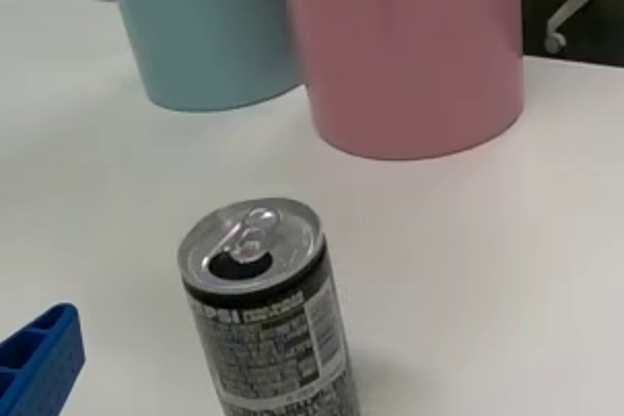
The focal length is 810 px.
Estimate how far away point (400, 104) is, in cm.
49.6
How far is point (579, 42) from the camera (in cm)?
260.1
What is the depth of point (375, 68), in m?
0.49
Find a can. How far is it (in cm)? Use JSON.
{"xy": [262, 297], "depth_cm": 26.5}
